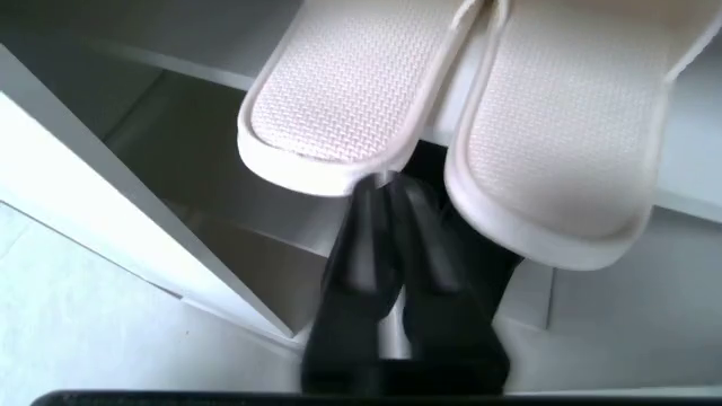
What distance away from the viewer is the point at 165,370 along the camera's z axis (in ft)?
2.107

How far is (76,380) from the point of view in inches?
25.11

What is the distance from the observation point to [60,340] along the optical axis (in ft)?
2.224

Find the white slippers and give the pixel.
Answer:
[337,113]

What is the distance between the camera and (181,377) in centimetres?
63.4

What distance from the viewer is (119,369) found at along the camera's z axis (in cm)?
64.5
